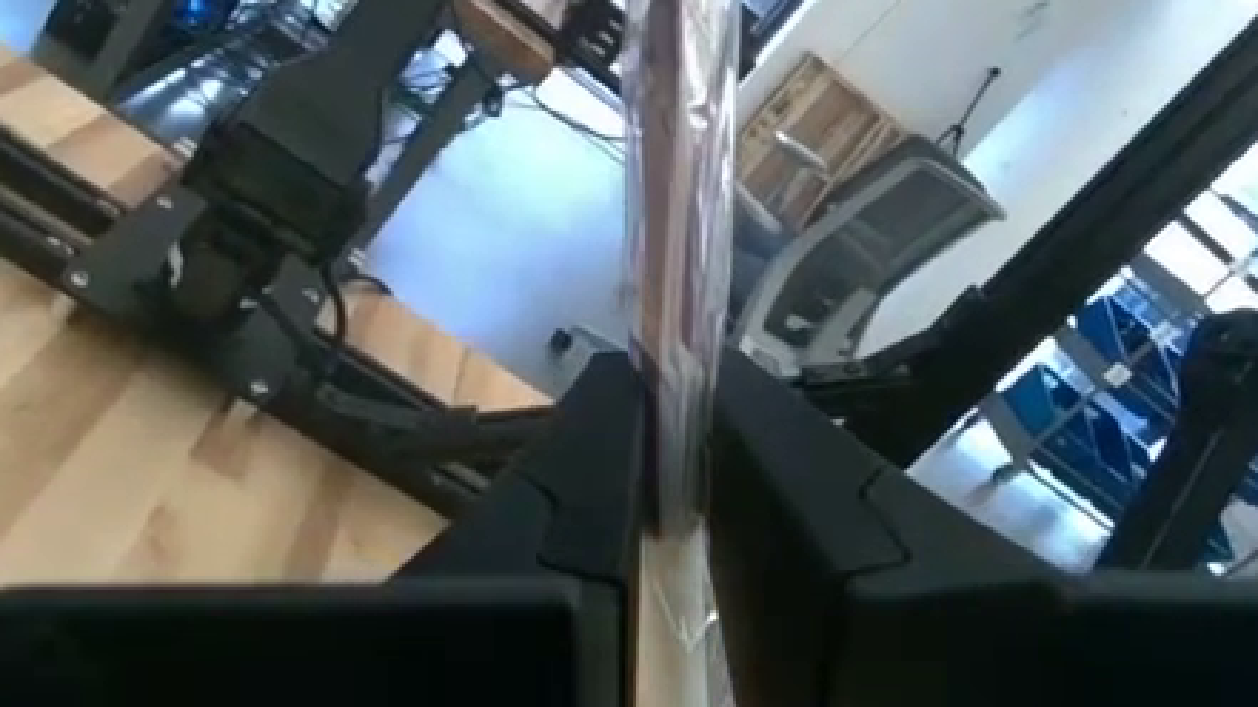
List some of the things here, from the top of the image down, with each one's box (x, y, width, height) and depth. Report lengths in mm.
- wooden crate: [736, 54, 171, 174]; 4928 mm
- gray office chair: [730, 137, 274, 236]; 2373 mm

